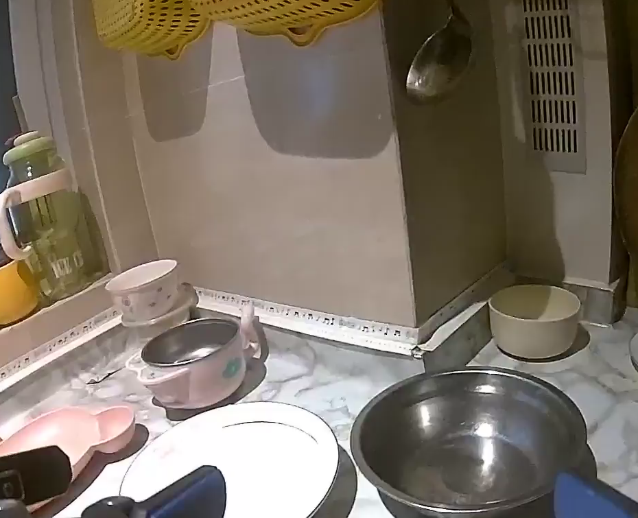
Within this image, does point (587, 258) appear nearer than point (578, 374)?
No

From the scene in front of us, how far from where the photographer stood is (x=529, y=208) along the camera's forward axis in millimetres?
645

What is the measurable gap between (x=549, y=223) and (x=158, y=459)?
55.0cm

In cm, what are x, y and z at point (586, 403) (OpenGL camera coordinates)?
(26.8, -13.9, -45.2)

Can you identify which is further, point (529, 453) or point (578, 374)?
point (578, 374)

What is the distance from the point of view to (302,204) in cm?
57.2

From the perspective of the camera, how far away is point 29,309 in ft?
2.20

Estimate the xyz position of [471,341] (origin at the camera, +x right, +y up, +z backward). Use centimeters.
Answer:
(17.7, -9.4, -57.4)

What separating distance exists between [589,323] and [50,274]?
768mm

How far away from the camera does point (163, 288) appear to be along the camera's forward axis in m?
0.70

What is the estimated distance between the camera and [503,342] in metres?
0.57

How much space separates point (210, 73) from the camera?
607mm

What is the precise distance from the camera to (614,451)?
1.228 feet

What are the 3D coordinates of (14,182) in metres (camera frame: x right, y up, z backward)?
(-0.455, 0.132, -0.666)

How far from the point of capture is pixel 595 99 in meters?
0.54

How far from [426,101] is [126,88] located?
0.49 metres

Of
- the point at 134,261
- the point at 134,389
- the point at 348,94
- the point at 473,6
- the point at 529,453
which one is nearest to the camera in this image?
the point at 529,453

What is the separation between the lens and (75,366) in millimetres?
704

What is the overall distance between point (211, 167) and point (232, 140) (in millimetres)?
60

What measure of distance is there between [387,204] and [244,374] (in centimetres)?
26.3

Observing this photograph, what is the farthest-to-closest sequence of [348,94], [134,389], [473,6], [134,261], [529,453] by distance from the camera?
[134,261] → [134,389] → [473,6] → [348,94] → [529,453]

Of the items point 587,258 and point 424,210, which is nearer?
point 424,210

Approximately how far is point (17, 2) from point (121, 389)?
65.9 cm
